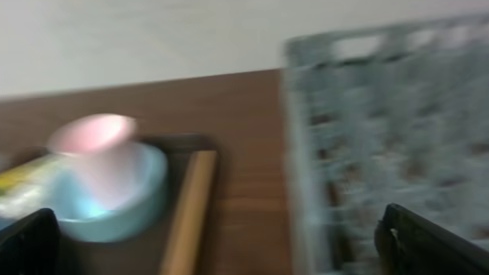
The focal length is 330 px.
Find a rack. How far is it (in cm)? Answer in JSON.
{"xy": [416, 137], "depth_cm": 35.4}
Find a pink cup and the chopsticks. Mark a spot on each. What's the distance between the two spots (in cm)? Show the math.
Pink cup: at (100, 153), depth ≈ 29.7 cm
Chopsticks: at (186, 218), depth ≈ 32.3 cm
Gap across the image ≈ 10.2 cm
Depth gap = 32.3 - 29.7 = 2.6 cm
Straight-line distance = sqrt(gap across the image^2 + depth gap^2) = sqrt(10.2^2 + 2.6^2) = 10.5 cm
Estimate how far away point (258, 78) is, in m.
0.580
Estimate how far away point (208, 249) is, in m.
0.292
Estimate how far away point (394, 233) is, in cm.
8.8
